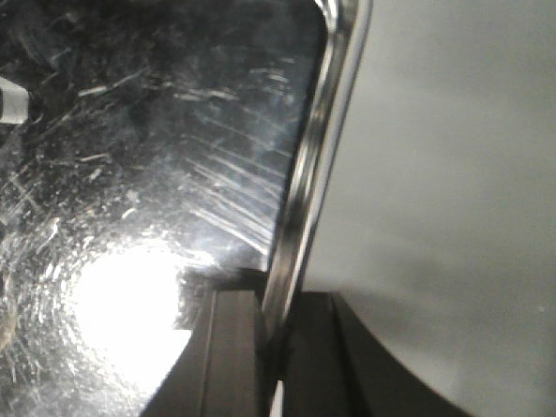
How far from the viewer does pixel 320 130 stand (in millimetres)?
135

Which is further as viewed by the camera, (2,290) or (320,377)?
(2,290)

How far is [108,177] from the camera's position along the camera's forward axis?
13.4 centimetres

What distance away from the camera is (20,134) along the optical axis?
13.5 centimetres

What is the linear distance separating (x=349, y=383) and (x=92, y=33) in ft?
0.380

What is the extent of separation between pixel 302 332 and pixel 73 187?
8.1 centimetres

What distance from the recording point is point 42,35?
0.436ft

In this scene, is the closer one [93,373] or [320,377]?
[320,377]

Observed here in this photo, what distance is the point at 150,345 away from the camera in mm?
135

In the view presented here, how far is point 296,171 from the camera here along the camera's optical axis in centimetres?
13.3

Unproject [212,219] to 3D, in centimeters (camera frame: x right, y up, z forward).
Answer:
(-1.9, -0.3, 13.2)

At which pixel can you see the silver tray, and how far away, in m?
(140,149), 0.133 m

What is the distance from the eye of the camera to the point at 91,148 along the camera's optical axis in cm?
13.4

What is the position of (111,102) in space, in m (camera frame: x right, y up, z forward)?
(-0.048, 0.031, 0.133)

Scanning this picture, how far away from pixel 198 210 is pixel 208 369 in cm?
5.8

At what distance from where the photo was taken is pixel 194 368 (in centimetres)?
8.3

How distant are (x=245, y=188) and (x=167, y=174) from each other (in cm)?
2.3
